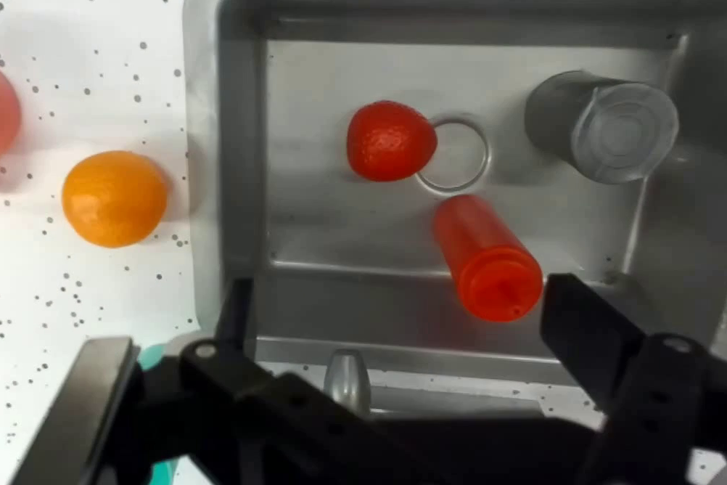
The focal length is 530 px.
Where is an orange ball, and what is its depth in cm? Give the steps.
Location: (113, 194)
Edges: (63, 211), (165, 186)
Apparent span = sqrt((165 - 63)^2 + (211 - 186)^2) = 105 px
True span: about 4.1 cm
Distance = focal length * true span / apparent span = 530 * 4.1 / 105 = 20.7 cm
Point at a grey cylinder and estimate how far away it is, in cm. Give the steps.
Location: (600, 120)
Edges: (525, 113), (673, 142)
Apparent span = sqrt((673 - 525)^2 + (142 - 113)^2) = 151 px
True span: about 6.9 cm
Distance = focal length * true span / apparent span = 530 * 6.9 / 151 = 24.2 cm
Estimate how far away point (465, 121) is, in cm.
29.0
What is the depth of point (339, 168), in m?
0.303
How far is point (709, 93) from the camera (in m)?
0.236
